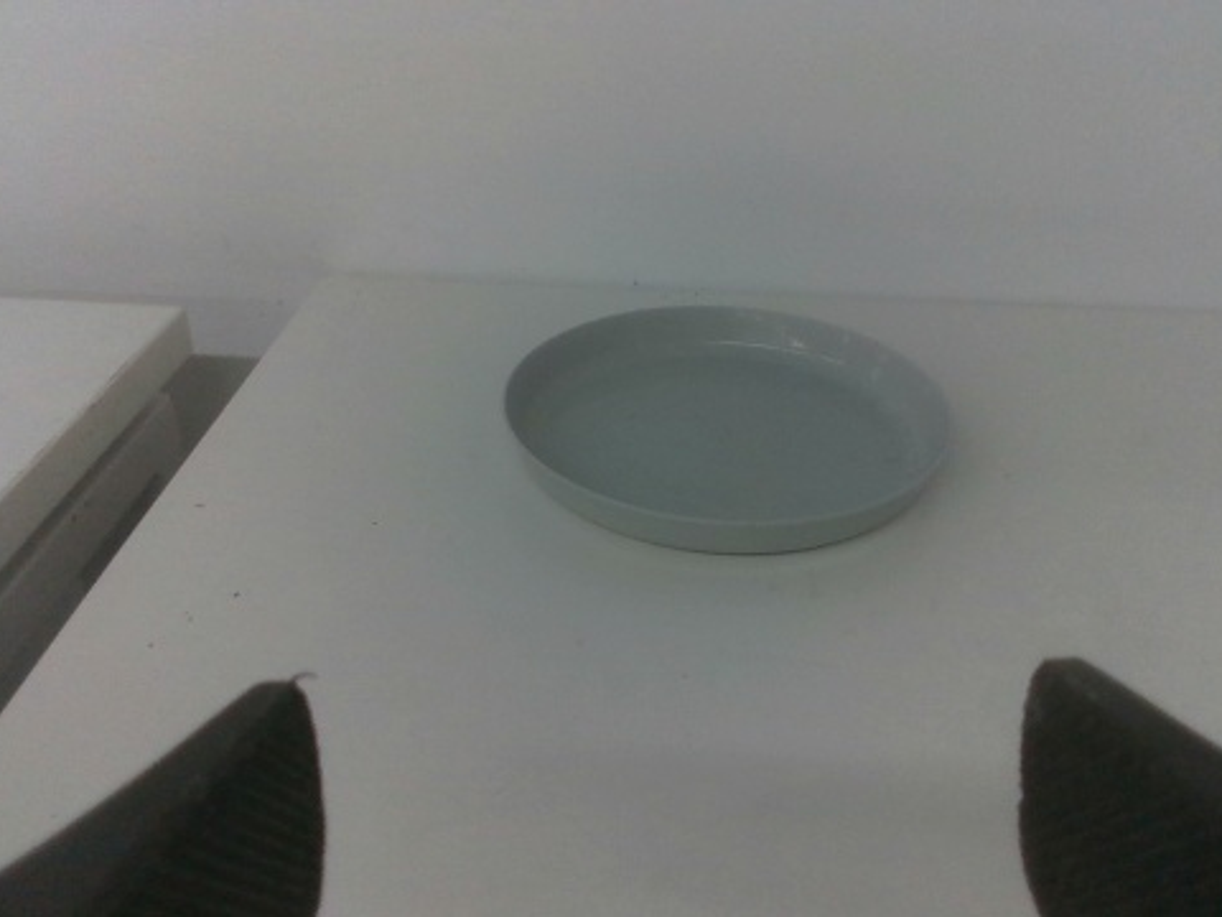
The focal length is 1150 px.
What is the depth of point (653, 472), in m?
0.454
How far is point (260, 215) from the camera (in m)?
0.608
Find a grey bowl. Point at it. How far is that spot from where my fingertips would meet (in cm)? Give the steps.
Where the fingertips would meet: at (682, 741), depth ≈ 11.9 cm
Grey bowl: at (726, 429), depth ≈ 48.5 cm
Forward = object depth - fingertip depth = 48.5 - 11.9 = 36.6 cm
Right of the fingertips ≈ 3.0 cm
Down from the fingertips ≈ -4.4 cm
Distance = √(forward² + right² + down²) = √(36.6² + 3.0² + (-4.4)²) = 37.0 cm
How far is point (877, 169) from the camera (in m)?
0.580
